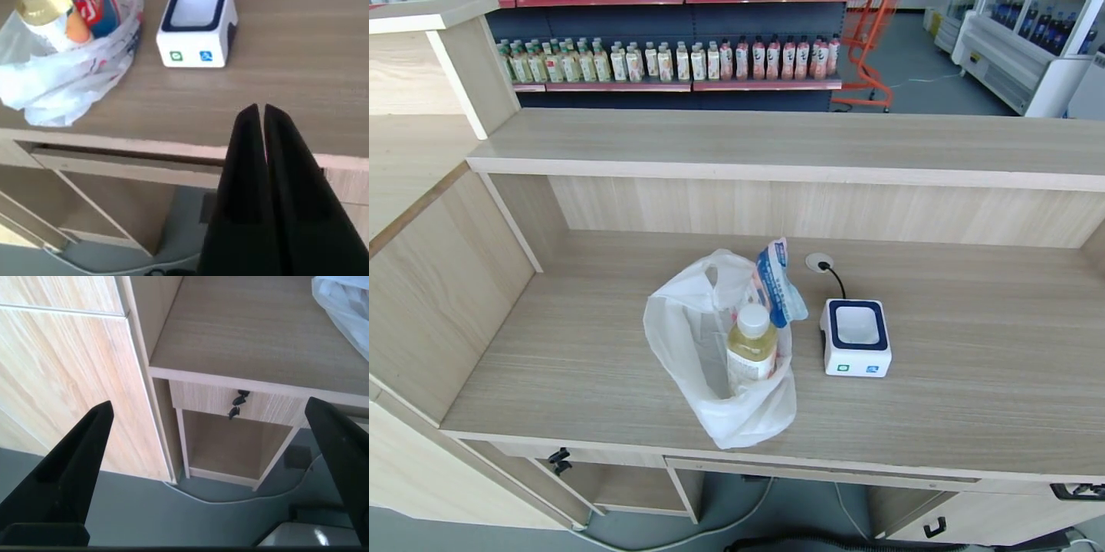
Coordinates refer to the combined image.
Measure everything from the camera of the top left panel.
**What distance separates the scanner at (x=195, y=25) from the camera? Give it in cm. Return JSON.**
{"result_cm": 49.9}

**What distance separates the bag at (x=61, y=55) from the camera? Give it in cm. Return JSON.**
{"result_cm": 48.8}

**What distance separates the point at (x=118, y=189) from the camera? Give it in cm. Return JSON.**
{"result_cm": 93.0}

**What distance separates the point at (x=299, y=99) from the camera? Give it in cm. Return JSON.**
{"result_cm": 44.2}

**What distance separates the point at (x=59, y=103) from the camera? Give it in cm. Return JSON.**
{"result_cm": 49.2}

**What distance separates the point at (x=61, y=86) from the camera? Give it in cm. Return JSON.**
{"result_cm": 50.1}

